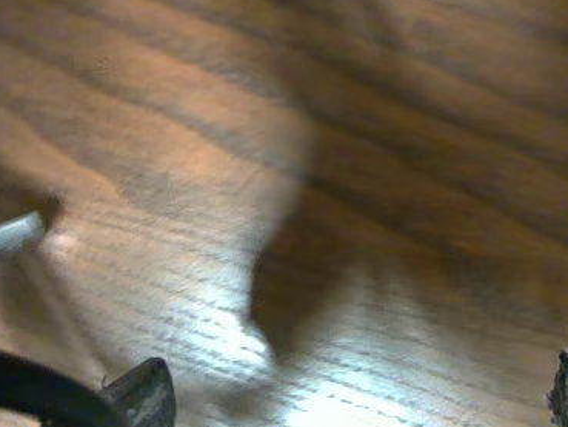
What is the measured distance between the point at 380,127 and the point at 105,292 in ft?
0.268

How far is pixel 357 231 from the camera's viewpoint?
0.118m

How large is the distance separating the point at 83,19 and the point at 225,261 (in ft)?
0.223

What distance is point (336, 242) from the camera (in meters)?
0.119

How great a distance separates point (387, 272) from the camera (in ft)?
0.383

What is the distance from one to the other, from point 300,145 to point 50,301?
0.078m

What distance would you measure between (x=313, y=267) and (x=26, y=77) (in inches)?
3.38

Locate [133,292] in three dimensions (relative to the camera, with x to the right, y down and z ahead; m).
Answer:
(-0.038, 0.020, 0.134)

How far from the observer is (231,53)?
4.80 inches

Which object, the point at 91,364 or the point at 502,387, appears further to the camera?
the point at 91,364

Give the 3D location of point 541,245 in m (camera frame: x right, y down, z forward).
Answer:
(0.059, 0.007, 0.107)

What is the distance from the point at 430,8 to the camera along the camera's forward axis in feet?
0.359

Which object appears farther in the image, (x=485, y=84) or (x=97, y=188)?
(x=97, y=188)

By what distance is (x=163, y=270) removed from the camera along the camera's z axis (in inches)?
5.16

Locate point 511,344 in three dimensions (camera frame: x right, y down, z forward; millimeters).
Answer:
(54, 31, 110)

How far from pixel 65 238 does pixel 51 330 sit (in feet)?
0.083

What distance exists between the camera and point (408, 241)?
11.5cm

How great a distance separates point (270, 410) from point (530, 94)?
0.324 ft

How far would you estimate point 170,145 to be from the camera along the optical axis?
0.419ft

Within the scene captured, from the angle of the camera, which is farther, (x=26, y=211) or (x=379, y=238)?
(x=26, y=211)

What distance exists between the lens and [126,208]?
0.132 m
